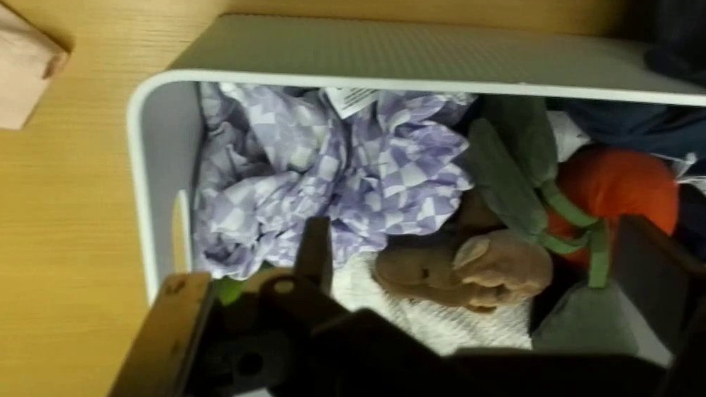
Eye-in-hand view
From this vantage point, how far off is the spot at pixel (278, 80), in inches? No need to be exact.
9
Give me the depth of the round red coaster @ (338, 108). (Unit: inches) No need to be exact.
No round red coaster in view.
Report the point-to-point distance between the brown plush toy @ (497, 265) and the spot at pixel (284, 93). (Unit: inches) No need to be exact.
7
How far do you reckon the spot at pixel (222, 178) is from the spot at pixel (547, 259), in inches? No need to be exact.
9
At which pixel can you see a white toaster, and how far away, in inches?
No white toaster in this image.
